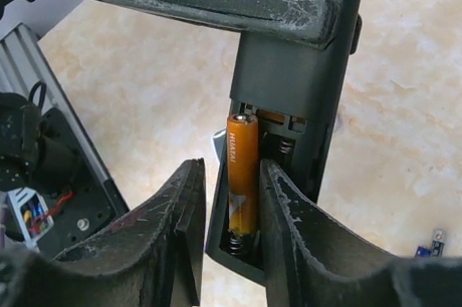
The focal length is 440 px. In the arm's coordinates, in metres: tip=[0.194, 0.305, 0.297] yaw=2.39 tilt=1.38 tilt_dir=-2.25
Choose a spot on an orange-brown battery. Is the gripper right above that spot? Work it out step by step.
Orange-brown battery: pixel (243, 134)
Where the gripper would land: (230, 168)
Offset right in the image ~ 0.010 m
Offset up in the image ~ 0.005 m
Image right, in the arm's axes = (cos(yaw), sin(yaw)) = (cos(2.39), sin(2.39)) = (-0.731, 0.683)
Image up, in the arm's axes = (-sin(yaw), cos(yaw)) = (-0.683, -0.731)
Move = offset right * image right + offset up * image up = 0.010 * (-0.731, 0.683) + 0.005 * (-0.683, -0.731) = (-0.011, 0.003) m
Target = tip + move = (0.194, 0.305) + (-0.011, 0.003) = (0.183, 0.308) m
Length of the move = sqrt((-0.011)**2 + 0.003**2) = 0.011 m
Lined up (within 0.02 m)? 0.011 < 0.02, so yes
